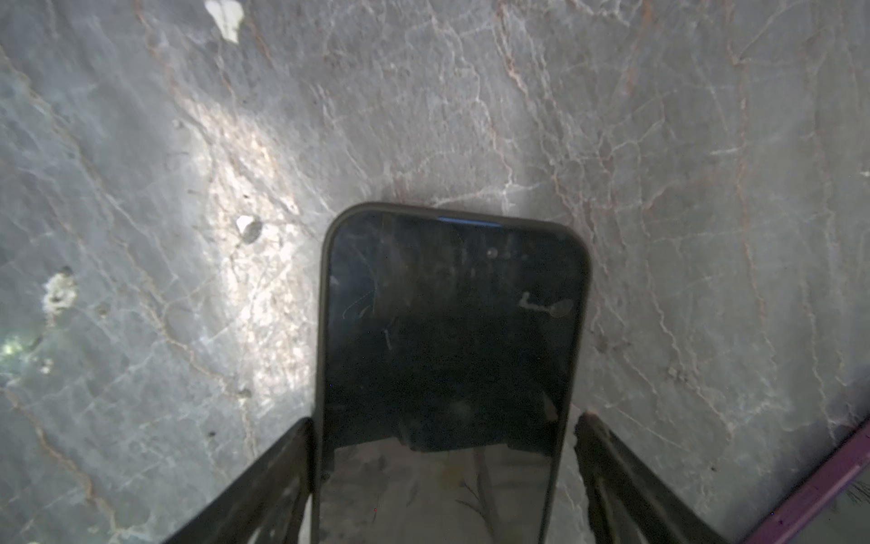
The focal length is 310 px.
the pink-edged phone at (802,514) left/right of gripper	right
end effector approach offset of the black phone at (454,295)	15 mm
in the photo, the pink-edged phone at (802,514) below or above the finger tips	below
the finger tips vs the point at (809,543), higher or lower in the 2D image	higher
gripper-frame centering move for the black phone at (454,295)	right 4 mm, up 38 mm
